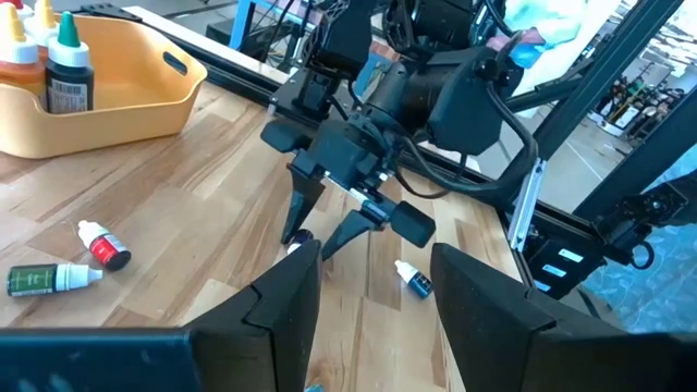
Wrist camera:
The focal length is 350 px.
A puck slides from the red vial at 100,241 horizontally toward the left border of the image. Will it go over the image's central vertical line? No.
Turning the image 90 degrees counterclockwise, in which half would the red vial at 100,241 land, top or bottom? Bottom.
If this photo were flipped horizontally, would the white cap at 76,276 appear on the right or left side of the gripper? Right.
Would a gripper entering from the left border of the photo reach the white cap at 76,276 sooner than one entering from the right border? Yes.
